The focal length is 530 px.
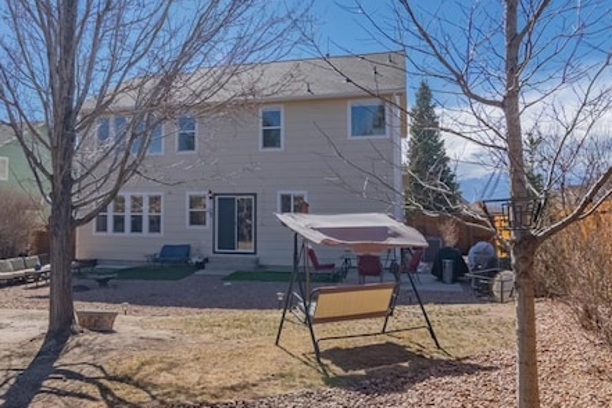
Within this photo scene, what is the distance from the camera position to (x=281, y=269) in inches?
669

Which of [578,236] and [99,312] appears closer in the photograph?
[578,236]

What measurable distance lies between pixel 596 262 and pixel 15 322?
8.22 m

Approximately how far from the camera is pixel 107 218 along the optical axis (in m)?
18.8

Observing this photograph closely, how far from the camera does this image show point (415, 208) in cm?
485

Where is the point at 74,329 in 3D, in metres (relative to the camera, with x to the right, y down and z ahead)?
(-3.26, 1.77, 7.33)

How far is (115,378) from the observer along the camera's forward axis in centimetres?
554

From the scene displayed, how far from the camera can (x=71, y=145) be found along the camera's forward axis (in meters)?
7.20

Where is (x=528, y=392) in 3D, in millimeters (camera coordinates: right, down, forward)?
(1572, 1336, 4083)

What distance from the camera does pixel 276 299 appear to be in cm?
1197

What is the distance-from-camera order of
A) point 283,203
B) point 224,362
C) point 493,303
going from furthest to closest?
point 283,203 → point 493,303 → point 224,362

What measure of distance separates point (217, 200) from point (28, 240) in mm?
7383

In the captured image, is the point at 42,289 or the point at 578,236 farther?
the point at 42,289

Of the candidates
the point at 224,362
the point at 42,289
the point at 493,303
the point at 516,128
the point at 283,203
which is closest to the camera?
the point at 516,128

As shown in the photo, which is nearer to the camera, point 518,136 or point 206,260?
point 518,136

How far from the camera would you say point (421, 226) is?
19576 mm

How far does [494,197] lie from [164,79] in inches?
186

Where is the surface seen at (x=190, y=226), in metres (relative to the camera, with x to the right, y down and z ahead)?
(-3.96, 0.78, 17.97)

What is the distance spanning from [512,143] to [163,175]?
1540cm

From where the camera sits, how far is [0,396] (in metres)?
5.01

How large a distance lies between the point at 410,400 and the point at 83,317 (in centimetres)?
507

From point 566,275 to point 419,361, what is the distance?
213 cm

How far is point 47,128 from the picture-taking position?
23.9ft
